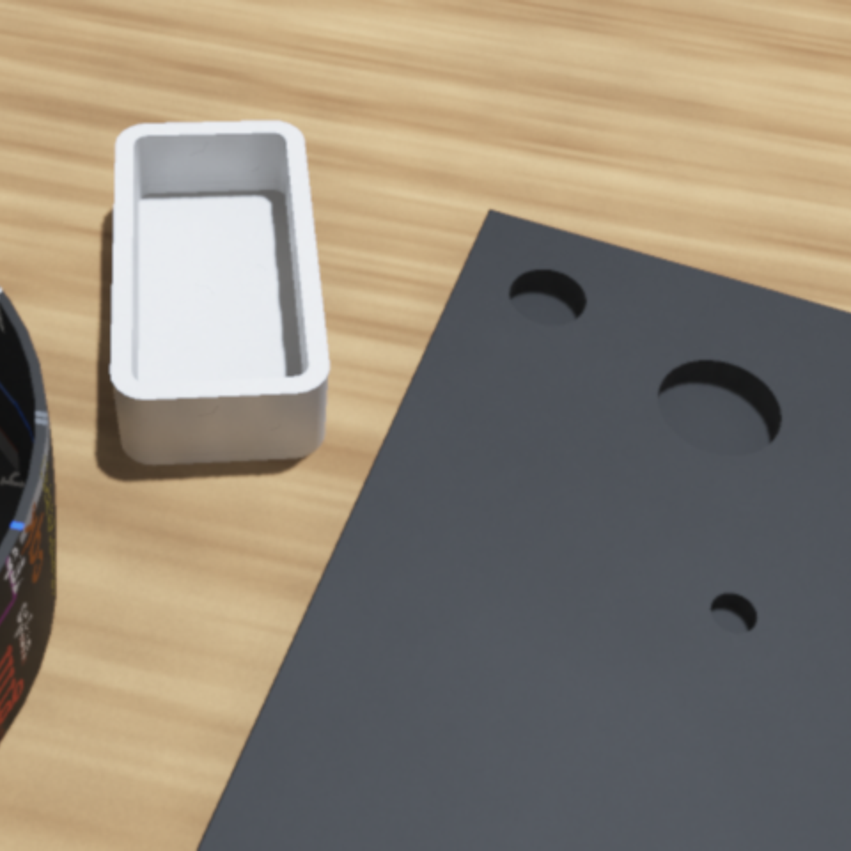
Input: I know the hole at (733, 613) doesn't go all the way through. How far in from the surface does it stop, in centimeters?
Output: about 0.5 cm
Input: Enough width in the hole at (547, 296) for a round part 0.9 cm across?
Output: yes
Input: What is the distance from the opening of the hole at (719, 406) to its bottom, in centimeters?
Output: about 0.7 cm
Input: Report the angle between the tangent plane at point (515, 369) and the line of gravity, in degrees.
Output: about 90°
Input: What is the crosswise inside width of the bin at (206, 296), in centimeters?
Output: about 3.5 cm
